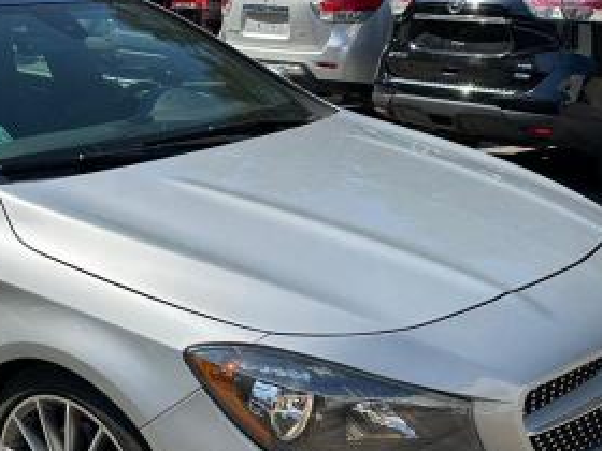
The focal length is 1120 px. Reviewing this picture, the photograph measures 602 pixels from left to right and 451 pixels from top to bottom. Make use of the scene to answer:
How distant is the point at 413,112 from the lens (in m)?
7.65

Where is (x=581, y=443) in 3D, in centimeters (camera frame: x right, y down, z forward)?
(63, 50, 259)

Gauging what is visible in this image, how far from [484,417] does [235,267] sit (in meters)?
0.65

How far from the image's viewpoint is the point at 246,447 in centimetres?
234

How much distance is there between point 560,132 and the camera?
6.99m

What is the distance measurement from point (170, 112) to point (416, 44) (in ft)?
14.4

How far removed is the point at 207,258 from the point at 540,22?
4.89 meters

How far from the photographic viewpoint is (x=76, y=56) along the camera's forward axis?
12.0ft

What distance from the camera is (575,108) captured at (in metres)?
6.96

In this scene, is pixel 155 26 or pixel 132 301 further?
pixel 155 26

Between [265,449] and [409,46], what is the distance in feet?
18.8

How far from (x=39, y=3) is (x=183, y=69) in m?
0.56

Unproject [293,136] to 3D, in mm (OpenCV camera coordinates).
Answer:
(-28, -289, 3684)

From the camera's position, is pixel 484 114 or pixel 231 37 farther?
pixel 231 37

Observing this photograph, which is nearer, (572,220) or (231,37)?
(572,220)

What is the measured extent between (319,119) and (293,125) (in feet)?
0.58

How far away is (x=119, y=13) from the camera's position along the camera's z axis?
13.5 feet

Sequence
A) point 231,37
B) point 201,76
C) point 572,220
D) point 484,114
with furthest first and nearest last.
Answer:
point 231,37
point 484,114
point 201,76
point 572,220

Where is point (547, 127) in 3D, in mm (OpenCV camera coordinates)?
(1468, -582, 6999)

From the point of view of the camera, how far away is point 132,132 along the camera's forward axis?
3396 millimetres

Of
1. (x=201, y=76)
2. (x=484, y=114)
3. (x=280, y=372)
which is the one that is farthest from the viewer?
(x=484, y=114)

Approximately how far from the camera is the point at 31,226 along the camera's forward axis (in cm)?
279

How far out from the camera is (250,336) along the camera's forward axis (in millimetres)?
2393
